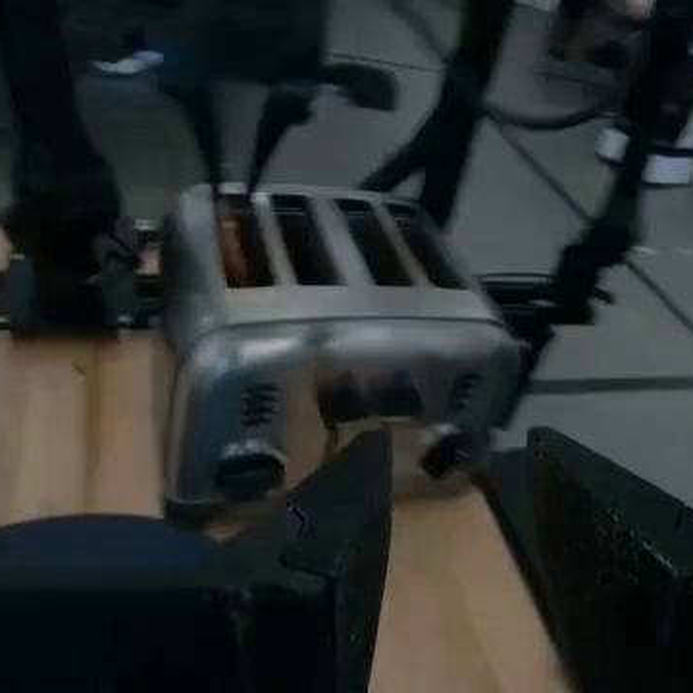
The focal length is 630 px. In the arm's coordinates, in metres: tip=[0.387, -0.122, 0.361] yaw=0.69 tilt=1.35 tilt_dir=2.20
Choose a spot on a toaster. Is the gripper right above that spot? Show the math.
Toaster: at (333, 330)
Where the gripper would land: below the image
Gap right in the image ≈ -0.031 m
Gap up in the image ≈ 0.285 m
Image right, in the arm's axes = (cos(yaw), sin(yaw)) = (cos(0.69), sin(0.69)) = (0.771, 0.637)
Image up, in the arm's axes = (-sin(yaw), cos(yaw)) = (-0.637, 0.771)
Move = gap right × image right + gap up × image up = -0.031 × (0.771, 0.637) + 0.285 × (-0.637, 0.771) = (-0.205, 0.200) m
Goal = tip + move = (0.387, -0.122) + (-0.205, 0.200) = (0.182, 0.078) m
Distance to move = √((-0.205)² + 0.200²) = 0.286 m
Lined up (within 0.02 m)? 0.286 ≥ 0.02, so no
